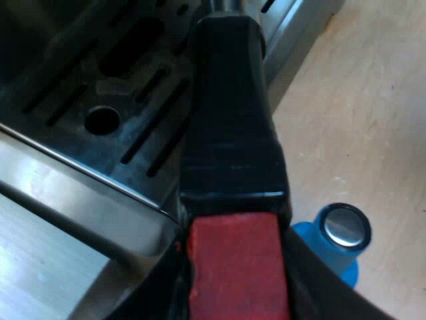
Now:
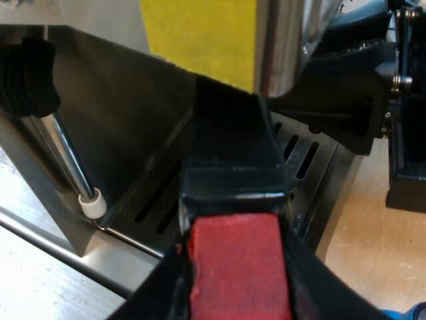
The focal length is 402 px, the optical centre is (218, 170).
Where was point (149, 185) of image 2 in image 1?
[45, 74]
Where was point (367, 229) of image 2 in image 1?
[302, 142]
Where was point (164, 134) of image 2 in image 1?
[68, 17]
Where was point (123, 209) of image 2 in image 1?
[10, 98]
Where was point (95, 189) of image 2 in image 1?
out of view
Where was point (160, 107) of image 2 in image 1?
out of view
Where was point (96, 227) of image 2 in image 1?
out of view
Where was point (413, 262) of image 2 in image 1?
[346, 177]
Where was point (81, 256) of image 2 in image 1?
out of view
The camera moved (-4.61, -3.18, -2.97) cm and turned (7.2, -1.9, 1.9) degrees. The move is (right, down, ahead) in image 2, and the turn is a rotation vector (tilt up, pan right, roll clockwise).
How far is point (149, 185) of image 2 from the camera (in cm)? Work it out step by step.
Match in image 1: (45, 74)
Lens distortion: small
With the camera's turn undone = (45, 74) rotated by (-7.2, 1.9, -1.9) degrees = (62, 132)
Disparity in x = 62 - 149 = -87 px
Pixels from centre = 62 - 218 = -156 px
Depth = (focal length · move right - pixels from centre · move ahead) / disparity = (402 · (-4.61) - (-156) · (-2.97)) / (-87) = (-1853.22 - 463.32) / (-87) = -2316.54 / (-87) = 26.6 cm
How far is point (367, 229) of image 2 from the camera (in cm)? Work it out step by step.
Match in image 1: (302, 142)
Lens distortion: small
With the camera's turn undone = (302, 142) rotated by (-7.2, 1.9, -1.9) degrees = (316, 190)
Disparity in x = 316 - 367 = -51 px
Pixels from centre = 316 - 218 = 98 px
Depth = (focal length · move right - pixels from centre · move ahead) / disparity = (402 · (-4.61) - 98 · (-2.97)) / (-51) = (-1853.22 - (-291.06)) / (-51) = -1562.16 / (-51) = 30.6 cm
